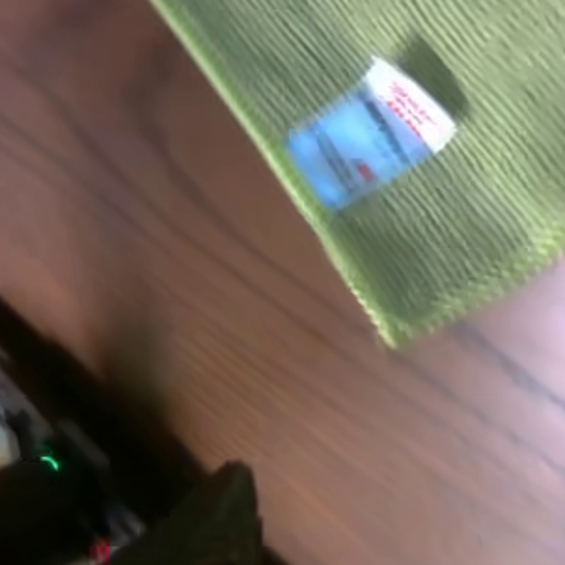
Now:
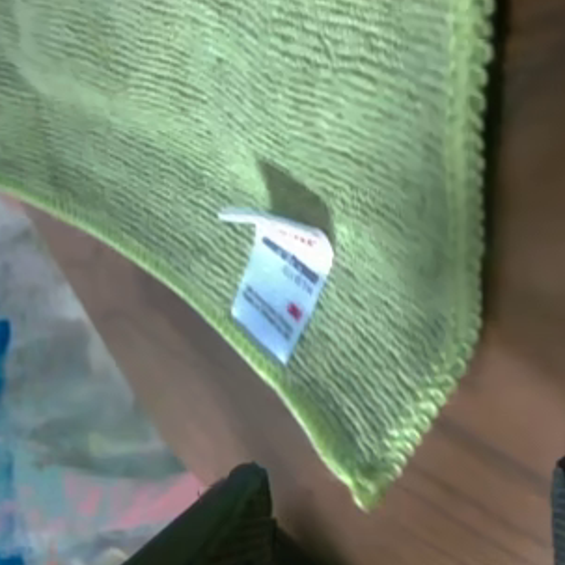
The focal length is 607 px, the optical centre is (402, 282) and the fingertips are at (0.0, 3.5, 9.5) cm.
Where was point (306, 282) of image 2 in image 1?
[393, 158]
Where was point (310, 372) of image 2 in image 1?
[362, 225]
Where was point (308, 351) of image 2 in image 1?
[366, 210]
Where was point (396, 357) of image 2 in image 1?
[463, 248]
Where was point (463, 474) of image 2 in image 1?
[430, 352]
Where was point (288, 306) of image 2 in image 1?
[360, 166]
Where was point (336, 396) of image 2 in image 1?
[384, 252]
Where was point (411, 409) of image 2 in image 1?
[466, 286]
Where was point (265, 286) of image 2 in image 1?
[344, 139]
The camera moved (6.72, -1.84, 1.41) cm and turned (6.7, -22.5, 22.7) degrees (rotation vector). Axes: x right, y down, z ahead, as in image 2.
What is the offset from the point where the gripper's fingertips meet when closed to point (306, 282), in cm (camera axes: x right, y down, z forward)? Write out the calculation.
Same point in image 1: (393, 158)
Lens distortion: small
Corrected for the turn = (393, 158) rotated by (-6.7, 22.5, -22.7) degrees = (597, 190)
Shift in x = 597 − 306 = 291 px
Pixels from centre = 597 − 402 = 195 px
Depth = (focal length × move right − pixels from centre × move ahead) / shift = (607 × 6.72 − 195 × 1.41) / 291 = (4079.04 − 274.95) / 291 = 3804.09 / 291 = 13.1 cm
Right of the camera = (x − centre x) × depth / focal length = (306 − 402) × 13.1 / 607 = -2.1 cm
Down from the camera = (y − centre y) × depth / focal length = (282 − 282) × 13.1 / 607 = 0.0 cm
Offset = (right, down, depth) − fingertips = (-2.1, 0.0, 13.1) − (0.0, 3.5, 9.5) = (-2.1, -3.5, 3.6) cm
Would closing now pinch that exact spot? no
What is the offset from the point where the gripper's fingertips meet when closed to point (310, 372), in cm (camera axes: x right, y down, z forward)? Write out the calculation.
Same point in image 1: (362, 225)
Lens distortion: small
Corrected for the turn = (362, 225) rotated by (-6.7, 22.5, -22.7) degrees = (595, 266)
Shift in x = 595 − 310 = 285 px
Pixels from centre = 595 − 402 = 193 px
Depth = (focal length × move right − pixels from centre × move ahead) / shift = (607 × 6.72 − 193 × 1.41) / 285 = (4079.04 − 272.13) / 285 = 3806.91 / 285 = 13.4 cm
Right of the camera = (x − centre x) × depth / focal length = (310 − 402) × 13.4 / 607 = -2.0 cm
Down from the camera = (y − centre y) × depth / focal length = (372 − 282) × 13.4 / 607 = 2.0 cm
Offset = (right, down, depth) − fingertips = (-2.0, 2.0, 13.4) − (0.0, 3.5, 9.5) = (-2.0, -1.5, 3.9) cm
Would closing now pinch that exact spot? no
